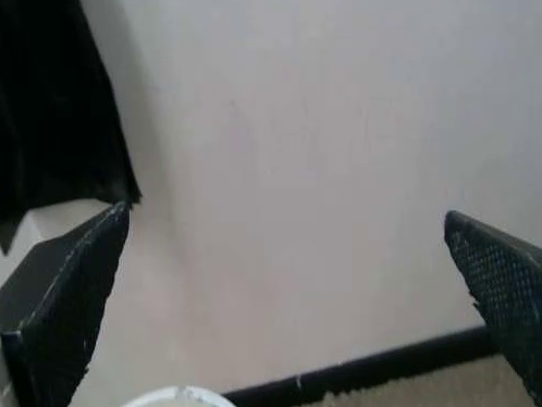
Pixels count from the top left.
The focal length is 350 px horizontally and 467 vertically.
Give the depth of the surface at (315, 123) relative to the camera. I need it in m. About 0.480 m.
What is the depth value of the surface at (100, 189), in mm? About 440 mm.
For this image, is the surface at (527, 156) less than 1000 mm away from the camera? Yep.
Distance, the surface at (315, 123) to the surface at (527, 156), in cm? About 28.9 cm.
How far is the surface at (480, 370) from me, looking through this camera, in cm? About 60.2 cm.
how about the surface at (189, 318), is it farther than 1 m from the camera Nope.
